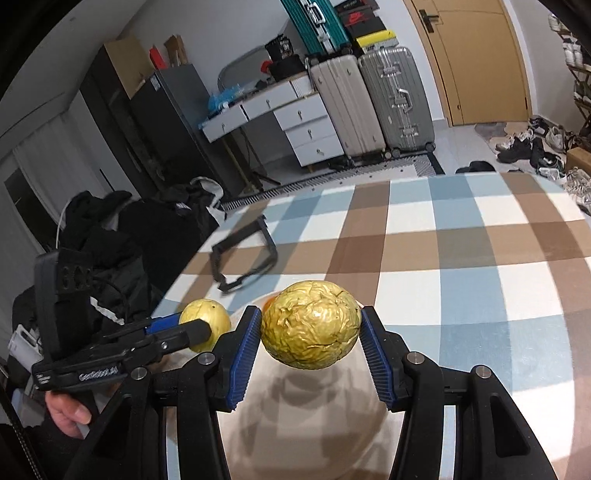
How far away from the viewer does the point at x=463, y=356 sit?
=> about 0.135 meters
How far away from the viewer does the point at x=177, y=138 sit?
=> about 1.740 meters
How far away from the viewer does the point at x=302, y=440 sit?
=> about 0.138 meters
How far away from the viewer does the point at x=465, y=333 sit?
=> about 0.148 meters
